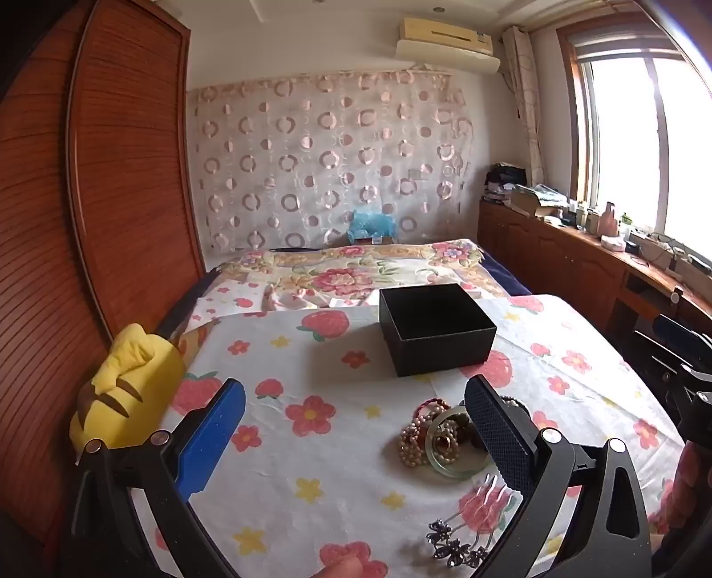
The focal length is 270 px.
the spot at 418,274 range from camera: 49.9 inches.
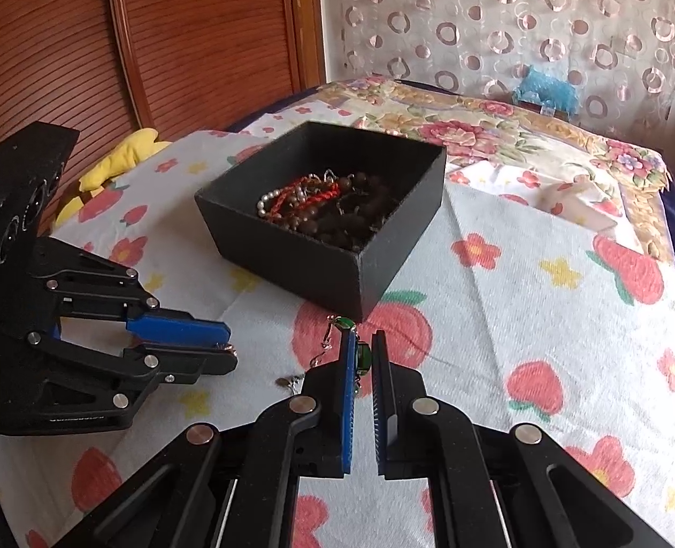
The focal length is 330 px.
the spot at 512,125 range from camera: 38.3 inches.
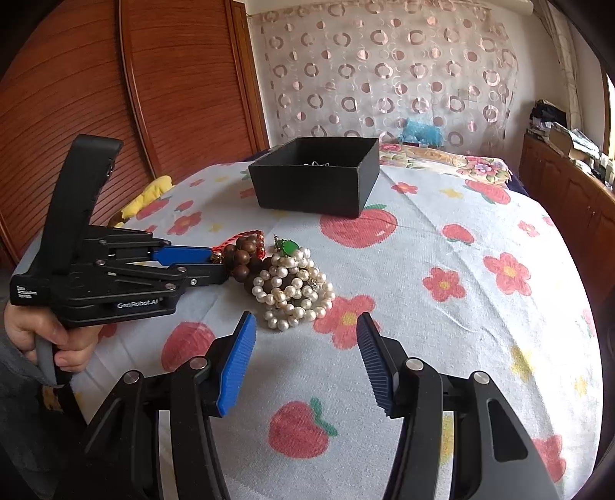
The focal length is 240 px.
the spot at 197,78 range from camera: 31.9 inches.
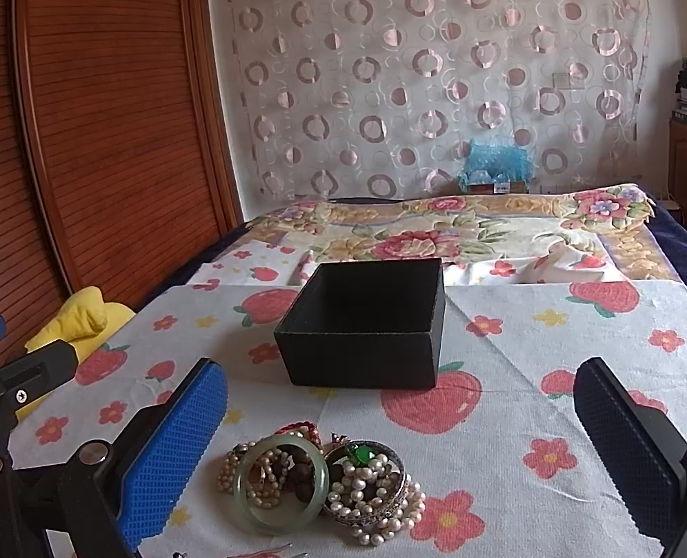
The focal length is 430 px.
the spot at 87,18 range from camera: 32.5 inches.
